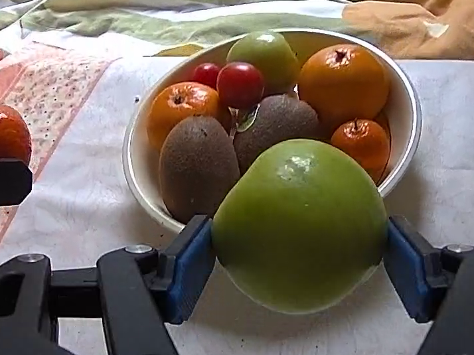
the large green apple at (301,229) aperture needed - 4 centimeters
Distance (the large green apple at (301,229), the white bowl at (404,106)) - 23 centimeters
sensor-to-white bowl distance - 33 centimeters
